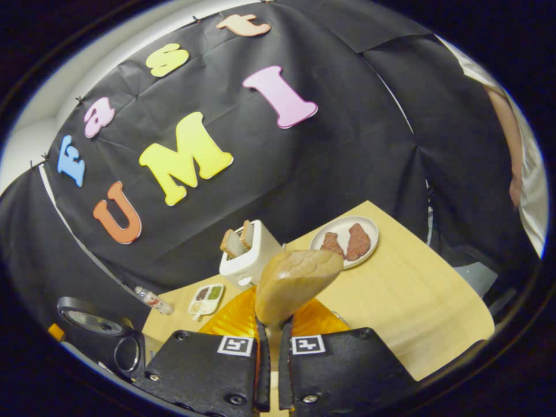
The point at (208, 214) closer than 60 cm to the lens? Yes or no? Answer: No
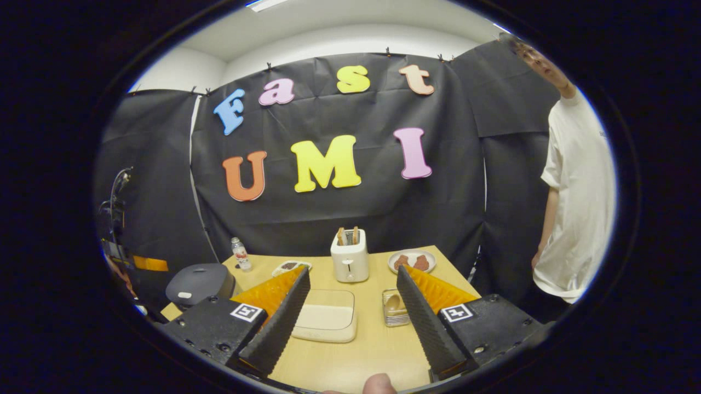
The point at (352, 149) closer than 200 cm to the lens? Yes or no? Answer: Yes
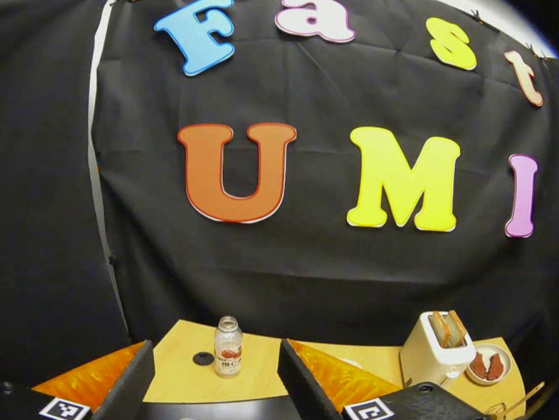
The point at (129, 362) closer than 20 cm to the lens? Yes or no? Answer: Yes
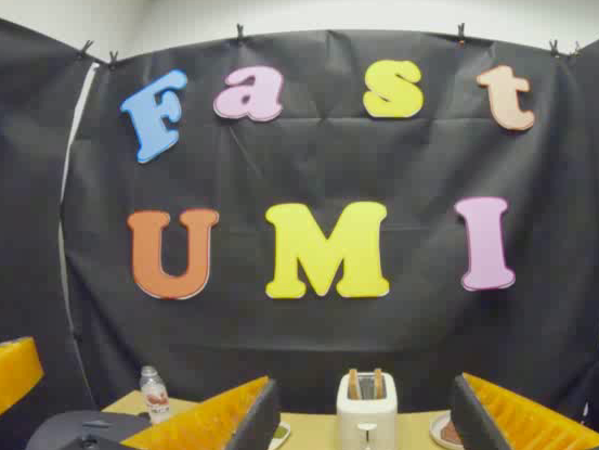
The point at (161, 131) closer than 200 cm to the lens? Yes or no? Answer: Yes
